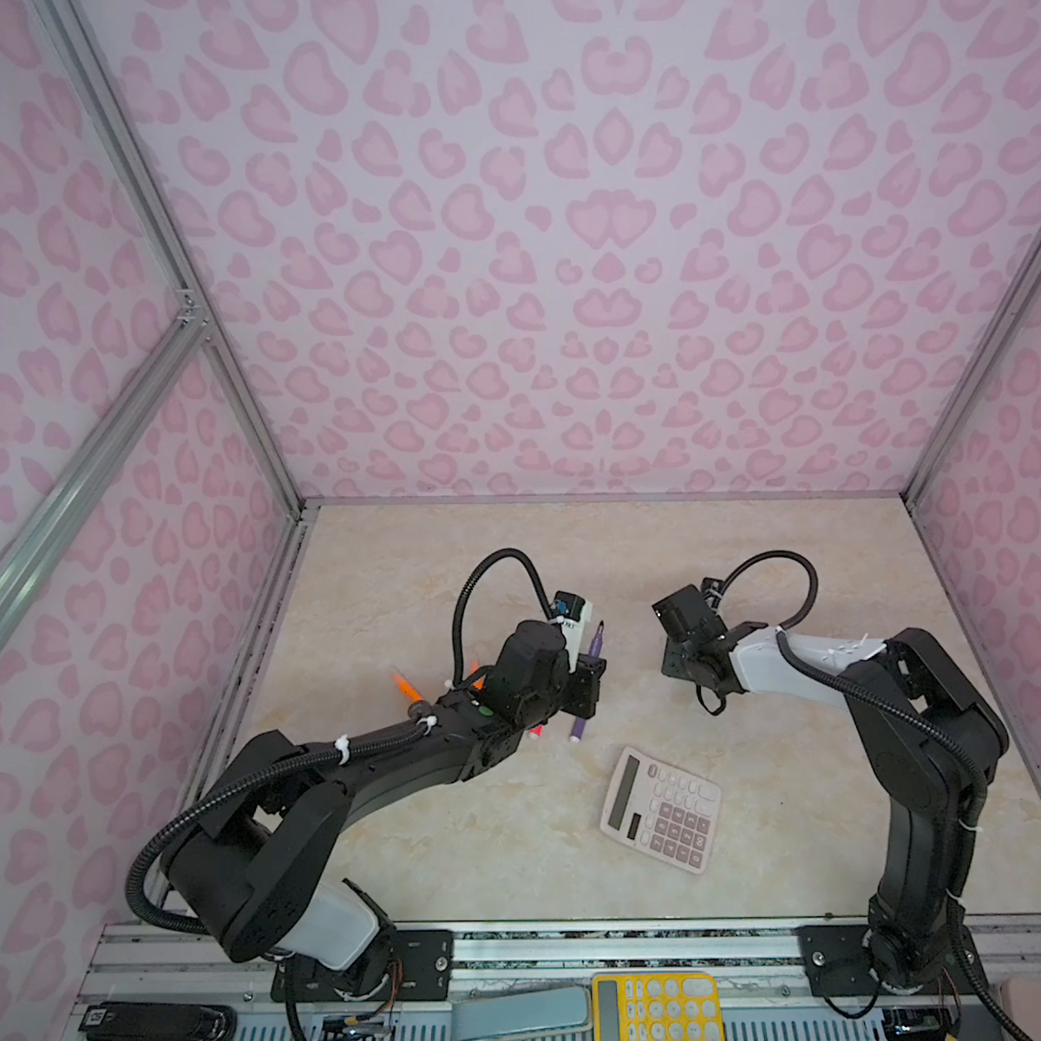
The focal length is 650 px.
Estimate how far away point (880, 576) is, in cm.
111.8
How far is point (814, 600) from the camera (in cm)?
76.6
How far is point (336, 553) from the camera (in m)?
1.17
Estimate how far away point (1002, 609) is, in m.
1.04
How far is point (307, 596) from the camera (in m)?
1.10
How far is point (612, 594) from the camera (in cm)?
109.2
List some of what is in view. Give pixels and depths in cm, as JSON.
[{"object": "pink white calculator", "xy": [666, 811], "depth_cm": 84.4}]
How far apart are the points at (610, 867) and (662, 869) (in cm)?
6.5
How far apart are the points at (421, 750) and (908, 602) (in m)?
0.87
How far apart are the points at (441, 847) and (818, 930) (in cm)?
47.0
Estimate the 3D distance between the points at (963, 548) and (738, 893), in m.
0.72
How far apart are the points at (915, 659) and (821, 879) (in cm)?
39.9
